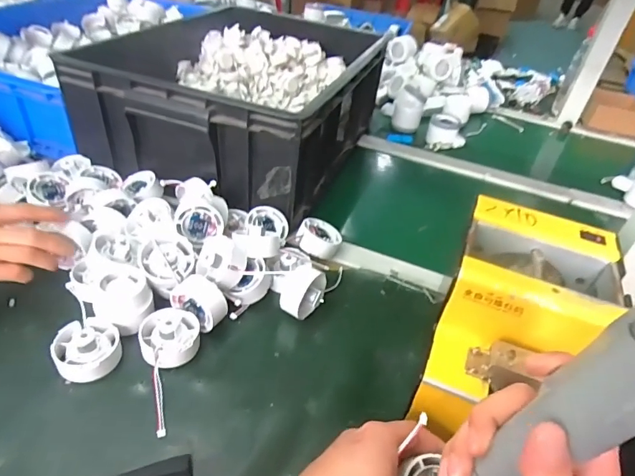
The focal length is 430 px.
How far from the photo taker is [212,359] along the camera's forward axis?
0.420 m

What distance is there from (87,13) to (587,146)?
3.853ft

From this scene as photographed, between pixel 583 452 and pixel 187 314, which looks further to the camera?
pixel 187 314

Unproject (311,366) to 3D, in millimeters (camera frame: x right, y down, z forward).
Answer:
(-6, 128, 427)

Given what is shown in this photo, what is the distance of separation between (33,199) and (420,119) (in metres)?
0.742

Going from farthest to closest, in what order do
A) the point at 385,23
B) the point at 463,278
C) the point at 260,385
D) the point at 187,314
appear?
the point at 385,23, the point at 187,314, the point at 260,385, the point at 463,278

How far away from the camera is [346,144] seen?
784 mm

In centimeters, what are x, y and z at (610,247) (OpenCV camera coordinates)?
(25.2, 0.8, 36.7)

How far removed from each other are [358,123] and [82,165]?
0.475m

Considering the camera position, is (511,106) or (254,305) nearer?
(254,305)

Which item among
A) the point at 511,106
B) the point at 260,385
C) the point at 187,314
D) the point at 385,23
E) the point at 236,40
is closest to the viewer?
the point at 260,385

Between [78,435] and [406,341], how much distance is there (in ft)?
1.036

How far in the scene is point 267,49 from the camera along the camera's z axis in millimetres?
799

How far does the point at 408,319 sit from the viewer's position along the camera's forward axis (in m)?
0.477

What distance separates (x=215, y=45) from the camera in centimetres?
76.3

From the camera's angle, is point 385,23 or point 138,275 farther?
point 385,23

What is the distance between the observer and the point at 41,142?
0.666 meters

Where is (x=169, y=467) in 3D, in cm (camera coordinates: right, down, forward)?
(-10.0, 15.6, 29.0)

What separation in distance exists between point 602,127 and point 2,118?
1230 mm

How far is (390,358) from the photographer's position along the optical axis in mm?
442

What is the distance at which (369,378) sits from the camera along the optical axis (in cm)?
42.3

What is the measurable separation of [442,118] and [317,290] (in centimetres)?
54.7

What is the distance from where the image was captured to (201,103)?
496mm
